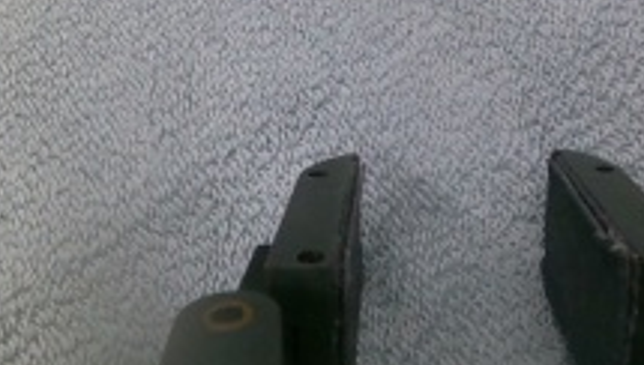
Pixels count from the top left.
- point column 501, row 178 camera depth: 13 cm.
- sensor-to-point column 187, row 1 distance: 19 cm.
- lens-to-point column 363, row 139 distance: 15 cm.
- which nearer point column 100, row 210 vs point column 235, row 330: Point column 235, row 330.
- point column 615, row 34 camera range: 15 cm.
